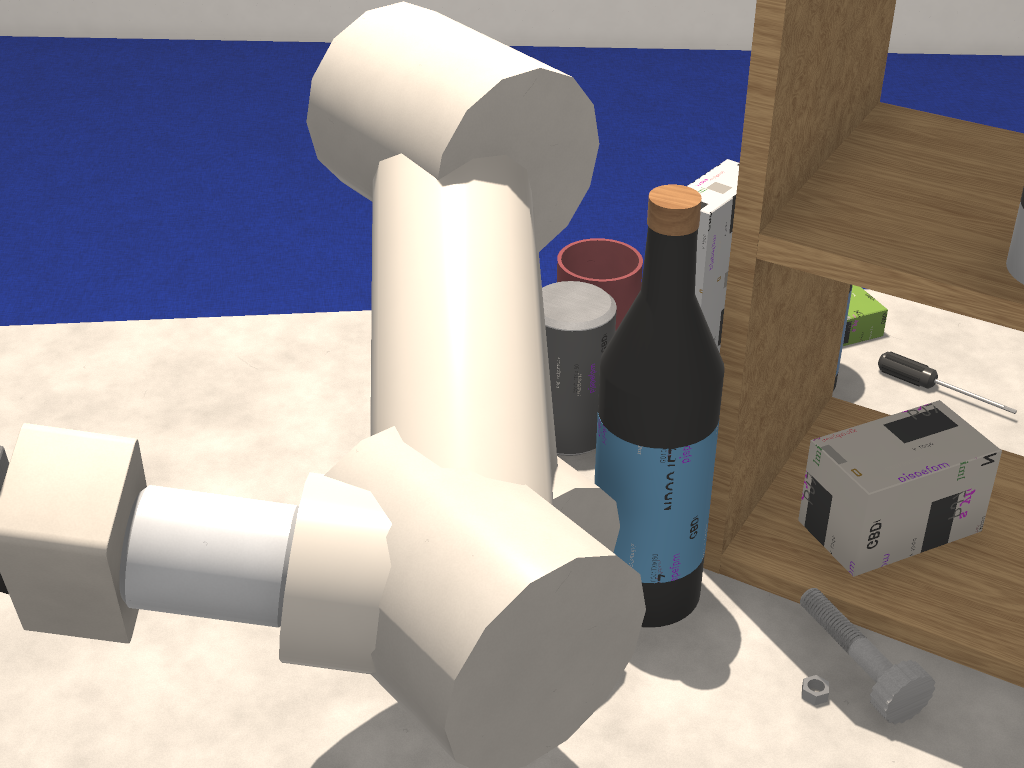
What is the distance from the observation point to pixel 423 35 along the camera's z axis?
0.700 metres

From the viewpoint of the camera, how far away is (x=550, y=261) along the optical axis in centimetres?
281.9

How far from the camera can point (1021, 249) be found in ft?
2.608

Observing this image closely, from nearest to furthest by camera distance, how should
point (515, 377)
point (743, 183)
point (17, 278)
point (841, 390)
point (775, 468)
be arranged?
point (515, 377) < point (743, 183) < point (775, 468) < point (841, 390) < point (17, 278)

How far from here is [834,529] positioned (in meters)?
0.980

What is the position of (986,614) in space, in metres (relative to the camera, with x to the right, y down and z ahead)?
(0.312, 0.151, 0.945)

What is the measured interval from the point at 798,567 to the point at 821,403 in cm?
18.3

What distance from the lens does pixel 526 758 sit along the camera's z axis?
580mm

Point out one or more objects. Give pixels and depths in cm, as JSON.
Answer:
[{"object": "screwdriver", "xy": [923, 376], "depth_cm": 117.5}, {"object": "box", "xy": [897, 486], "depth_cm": 94.0}]

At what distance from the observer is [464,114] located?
652mm

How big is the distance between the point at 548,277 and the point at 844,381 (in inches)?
63.10

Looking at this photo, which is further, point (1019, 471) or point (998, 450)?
point (1019, 471)

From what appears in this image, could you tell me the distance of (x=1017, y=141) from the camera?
95.0 cm

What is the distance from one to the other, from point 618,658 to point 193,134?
113.56 inches

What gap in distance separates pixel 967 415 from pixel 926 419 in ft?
0.572

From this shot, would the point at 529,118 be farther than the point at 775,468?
No

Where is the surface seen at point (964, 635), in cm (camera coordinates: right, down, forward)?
(29.2, 16.3, 92.9)

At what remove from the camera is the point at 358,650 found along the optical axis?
1.845 feet
